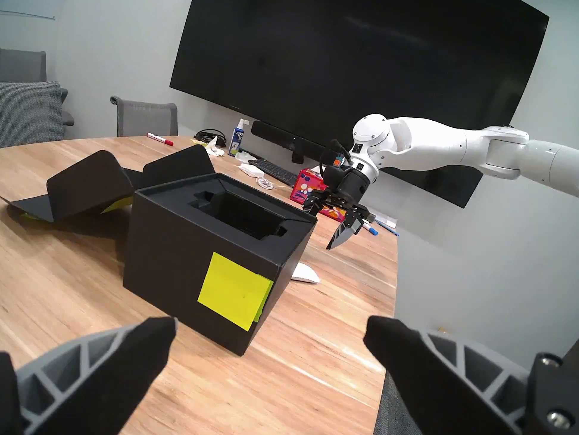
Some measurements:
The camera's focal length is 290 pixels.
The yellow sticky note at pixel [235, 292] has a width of 8.0 cm.
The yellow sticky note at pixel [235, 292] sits 34.8 cm from the camera.
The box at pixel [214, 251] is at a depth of 33.9 cm.
